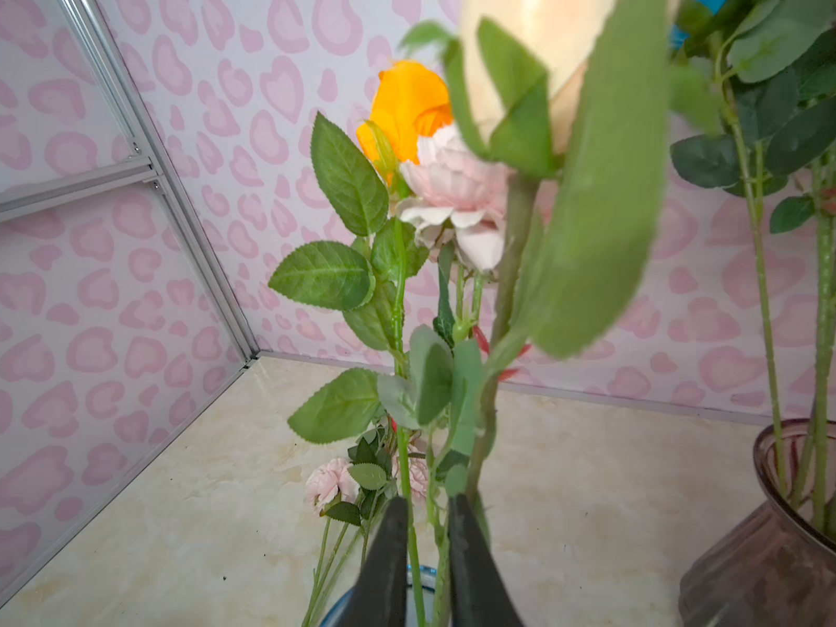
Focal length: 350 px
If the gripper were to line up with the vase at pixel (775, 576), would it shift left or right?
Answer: right
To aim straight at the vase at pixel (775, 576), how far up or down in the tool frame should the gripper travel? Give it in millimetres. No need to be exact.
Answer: 155 millimetres down
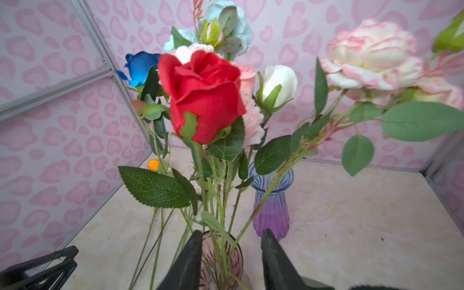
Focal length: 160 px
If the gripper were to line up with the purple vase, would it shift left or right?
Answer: right
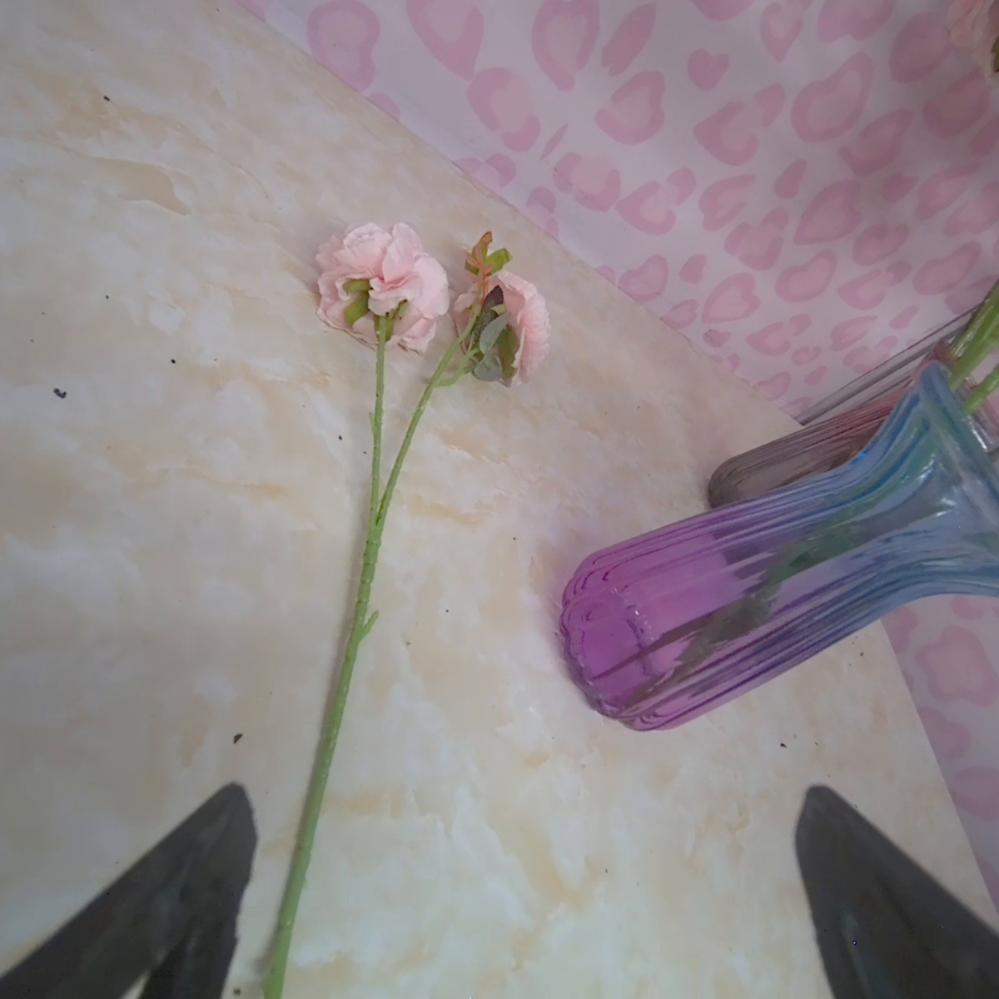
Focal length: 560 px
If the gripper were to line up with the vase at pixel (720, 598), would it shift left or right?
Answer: right
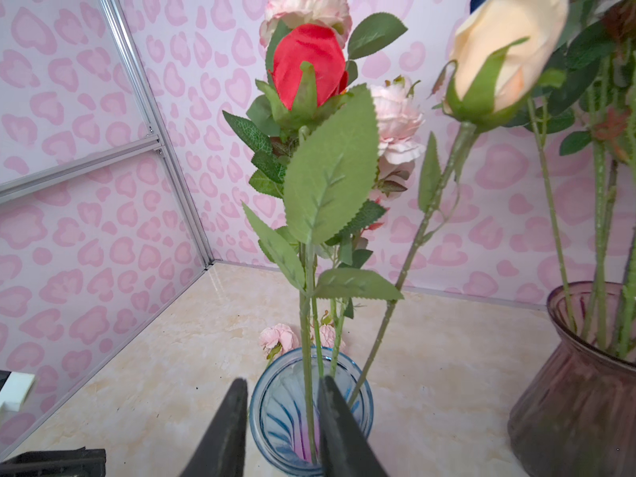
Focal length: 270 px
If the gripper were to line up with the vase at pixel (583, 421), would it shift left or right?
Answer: right
